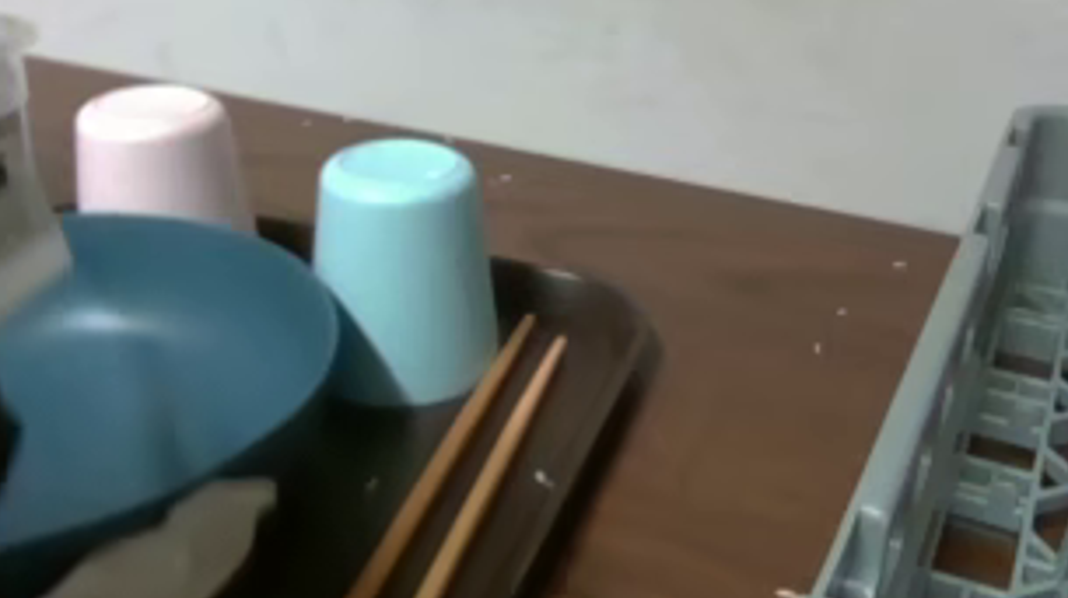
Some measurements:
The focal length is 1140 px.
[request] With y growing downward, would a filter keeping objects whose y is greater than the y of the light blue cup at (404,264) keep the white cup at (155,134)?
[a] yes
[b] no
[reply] b
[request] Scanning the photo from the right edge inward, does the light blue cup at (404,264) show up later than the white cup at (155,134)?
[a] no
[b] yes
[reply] a
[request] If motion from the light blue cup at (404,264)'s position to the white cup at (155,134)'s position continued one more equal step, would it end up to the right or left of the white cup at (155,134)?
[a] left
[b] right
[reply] a
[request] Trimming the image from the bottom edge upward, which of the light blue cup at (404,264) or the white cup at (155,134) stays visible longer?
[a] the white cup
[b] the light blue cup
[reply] a
